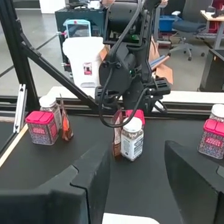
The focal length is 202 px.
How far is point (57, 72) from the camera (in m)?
0.609
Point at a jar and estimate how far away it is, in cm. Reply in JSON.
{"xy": [132, 140], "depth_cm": 46.0}
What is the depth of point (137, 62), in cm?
41.1
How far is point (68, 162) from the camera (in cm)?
51.0
